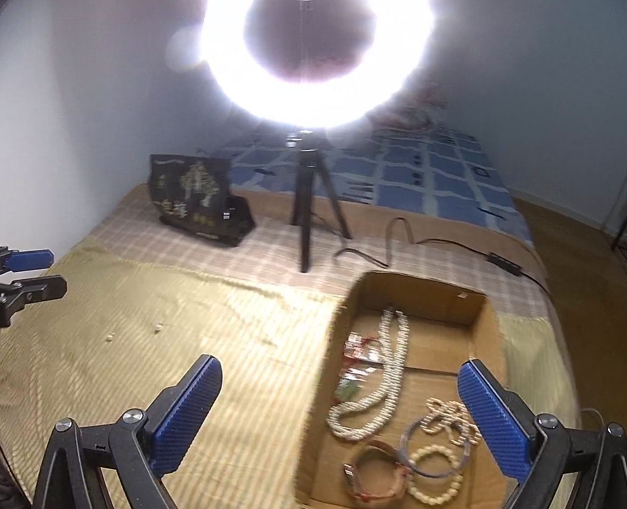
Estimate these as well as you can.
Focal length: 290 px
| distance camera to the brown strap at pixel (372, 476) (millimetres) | 199 |
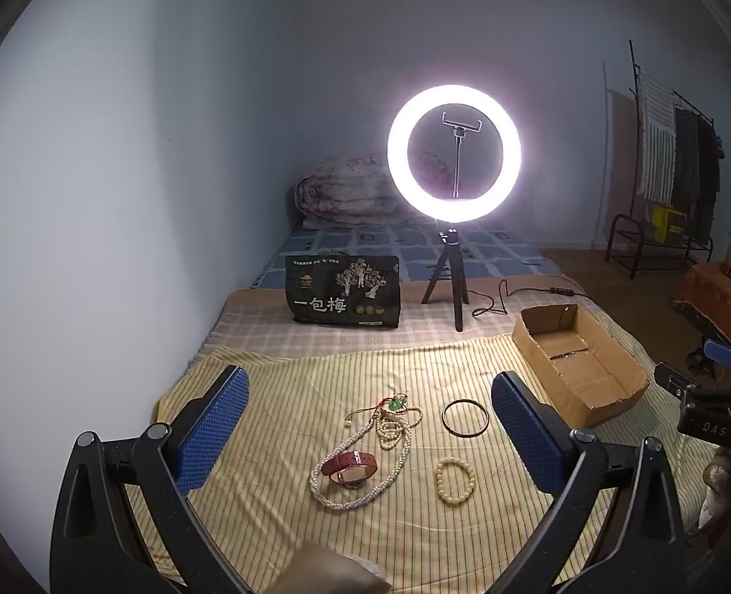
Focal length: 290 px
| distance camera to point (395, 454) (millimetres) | 351 |
